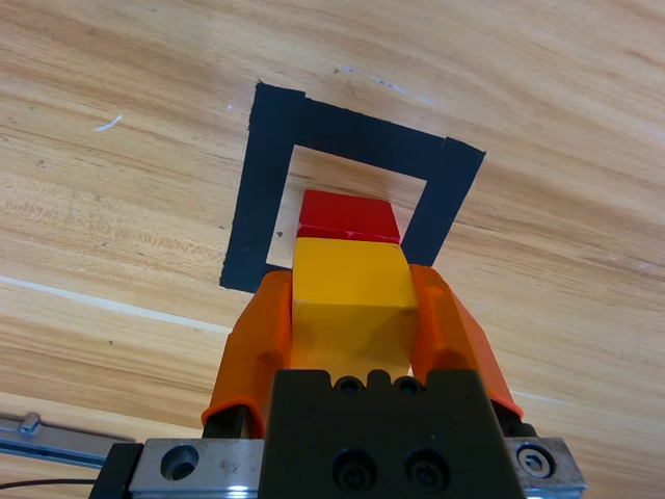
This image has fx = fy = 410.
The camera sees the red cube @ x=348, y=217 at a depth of 16.3 cm.
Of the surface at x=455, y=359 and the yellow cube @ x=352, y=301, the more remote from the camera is the yellow cube @ x=352, y=301.
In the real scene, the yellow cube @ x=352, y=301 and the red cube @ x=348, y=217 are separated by 5.1 cm, point to point.
